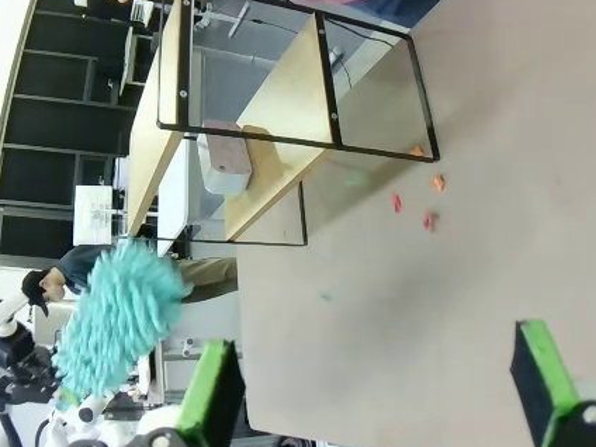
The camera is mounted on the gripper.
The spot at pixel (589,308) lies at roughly 42.4cm from the camera.
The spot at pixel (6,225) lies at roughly 394.6cm from the camera.
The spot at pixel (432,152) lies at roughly 64.9cm from the camera.
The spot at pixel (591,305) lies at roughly 42.2cm from the camera.
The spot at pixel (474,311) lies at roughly 56.7cm from the camera.
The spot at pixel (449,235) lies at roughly 62.0cm from the camera.
